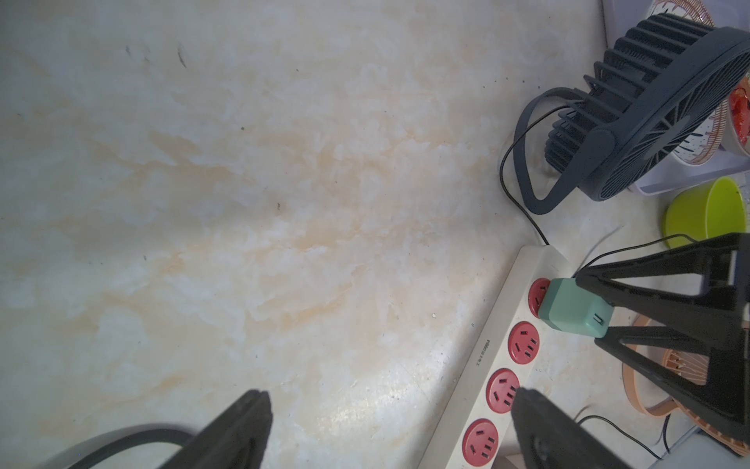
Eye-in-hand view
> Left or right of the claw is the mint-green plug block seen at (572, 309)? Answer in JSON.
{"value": "right"}
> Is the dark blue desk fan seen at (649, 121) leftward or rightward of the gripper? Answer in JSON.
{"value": "right"}
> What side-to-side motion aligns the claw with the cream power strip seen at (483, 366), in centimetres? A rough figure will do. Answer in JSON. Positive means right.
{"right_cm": 9}
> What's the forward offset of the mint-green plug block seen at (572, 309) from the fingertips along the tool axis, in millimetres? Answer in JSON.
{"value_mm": 105}
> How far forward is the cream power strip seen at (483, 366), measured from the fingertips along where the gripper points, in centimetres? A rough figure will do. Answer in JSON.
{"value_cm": 10}
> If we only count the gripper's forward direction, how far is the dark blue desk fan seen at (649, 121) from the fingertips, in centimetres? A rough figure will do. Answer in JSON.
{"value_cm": 13}
